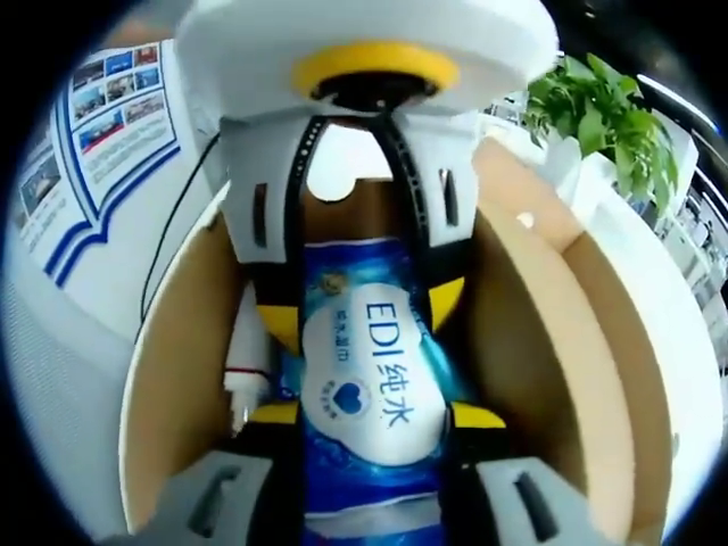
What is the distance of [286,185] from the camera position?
7.6 centimetres

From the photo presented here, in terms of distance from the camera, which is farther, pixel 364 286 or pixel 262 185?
pixel 364 286

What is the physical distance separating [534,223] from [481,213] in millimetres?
97

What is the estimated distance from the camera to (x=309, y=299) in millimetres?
149

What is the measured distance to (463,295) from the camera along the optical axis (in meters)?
0.13

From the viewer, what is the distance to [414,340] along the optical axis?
131 mm

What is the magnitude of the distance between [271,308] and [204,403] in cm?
6.9

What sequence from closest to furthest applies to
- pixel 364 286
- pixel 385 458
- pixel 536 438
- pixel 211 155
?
pixel 536 438 < pixel 385 458 < pixel 364 286 < pixel 211 155

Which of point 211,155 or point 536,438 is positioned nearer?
point 536,438

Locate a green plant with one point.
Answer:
(597, 114)

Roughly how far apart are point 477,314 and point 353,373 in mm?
71

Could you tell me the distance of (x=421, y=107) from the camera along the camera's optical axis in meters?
0.06

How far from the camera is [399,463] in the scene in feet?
0.29

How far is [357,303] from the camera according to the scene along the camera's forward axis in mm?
147

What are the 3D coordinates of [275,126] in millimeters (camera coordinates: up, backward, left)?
(56, -62, 34)

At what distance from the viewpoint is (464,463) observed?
0.179ft

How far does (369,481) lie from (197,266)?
13.8 centimetres

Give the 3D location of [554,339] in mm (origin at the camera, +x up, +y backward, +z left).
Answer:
(-16, -65, -62)
